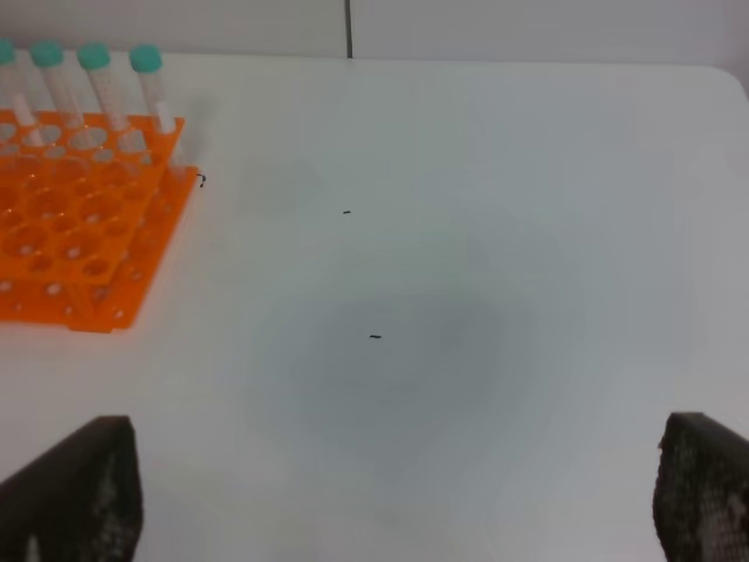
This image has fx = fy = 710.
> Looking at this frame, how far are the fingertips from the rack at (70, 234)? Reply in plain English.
The distance from the fingertips to the rack at (70, 234) is 387 mm.
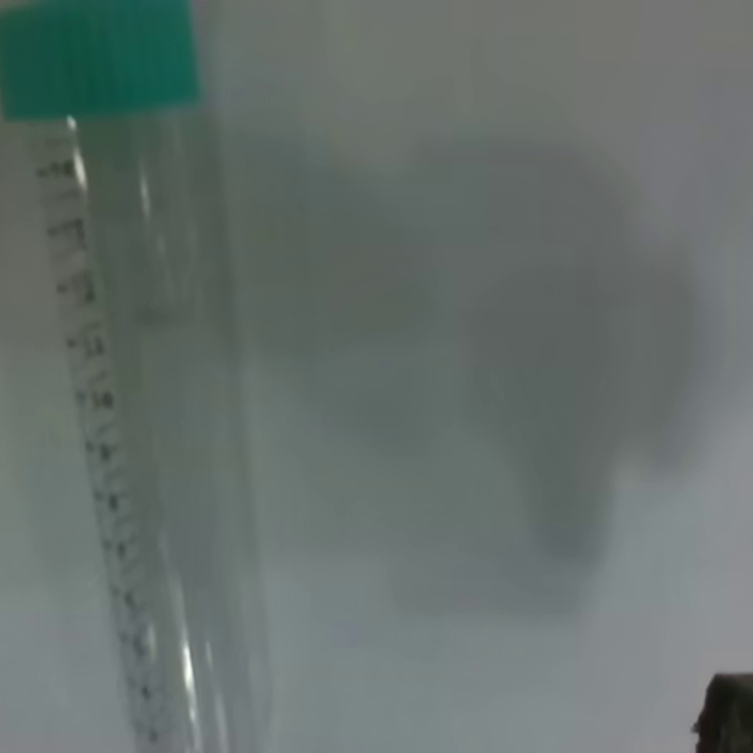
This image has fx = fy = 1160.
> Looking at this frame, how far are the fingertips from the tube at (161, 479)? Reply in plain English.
The distance from the fingertips to the tube at (161, 479) is 43 mm.
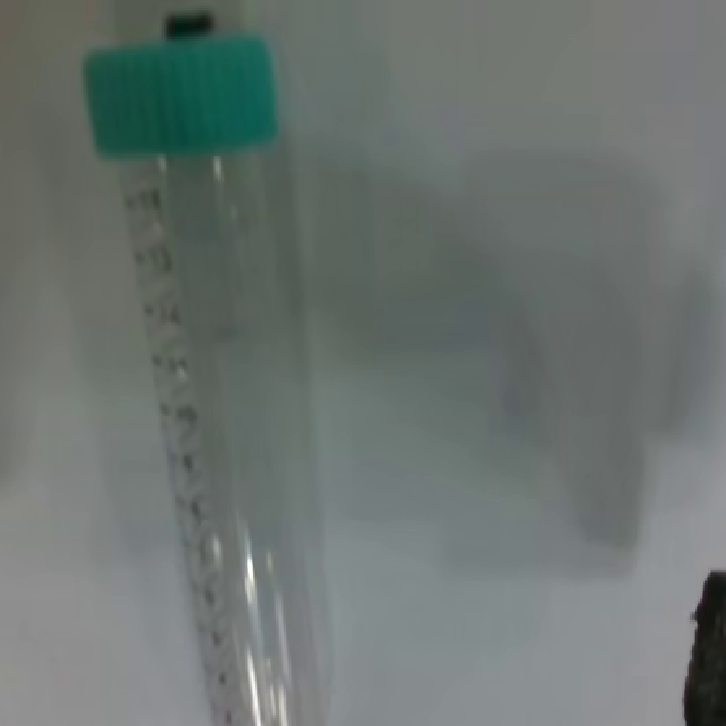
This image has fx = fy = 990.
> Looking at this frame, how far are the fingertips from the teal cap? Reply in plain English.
The distance from the fingertips to the teal cap is 66 mm.
